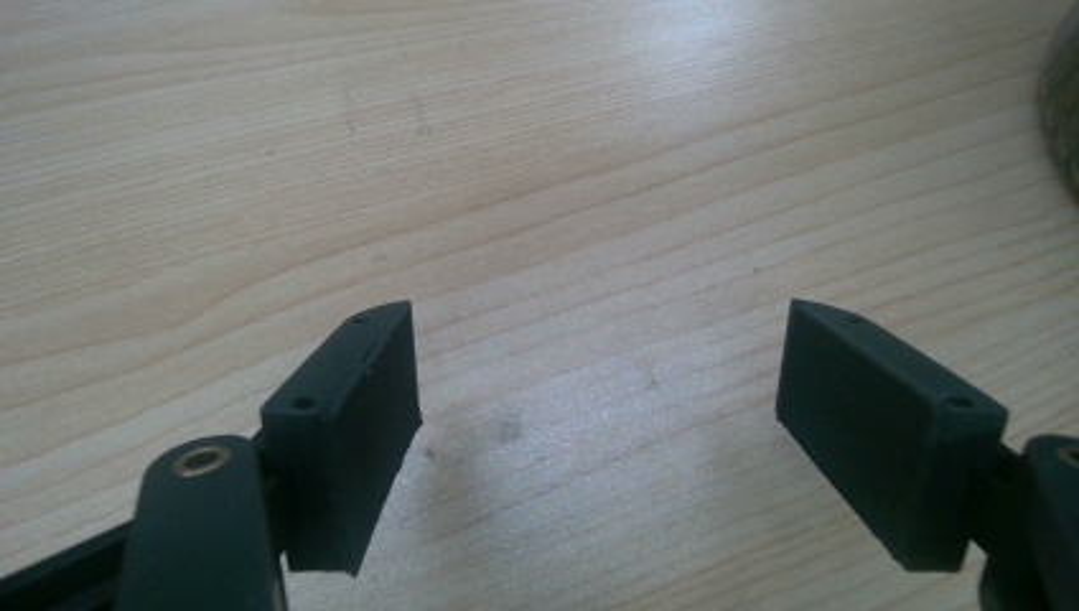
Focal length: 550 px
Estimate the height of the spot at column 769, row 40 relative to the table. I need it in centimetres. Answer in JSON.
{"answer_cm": 0.0}
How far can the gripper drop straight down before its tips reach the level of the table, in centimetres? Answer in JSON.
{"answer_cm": 1.9}
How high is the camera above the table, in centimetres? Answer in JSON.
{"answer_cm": 12.3}
